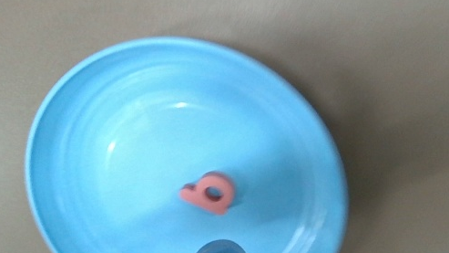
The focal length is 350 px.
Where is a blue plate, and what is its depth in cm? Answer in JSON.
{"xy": [154, 112], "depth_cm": 21.4}
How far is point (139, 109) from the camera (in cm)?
21.4
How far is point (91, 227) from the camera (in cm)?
24.2
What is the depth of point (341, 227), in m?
0.20
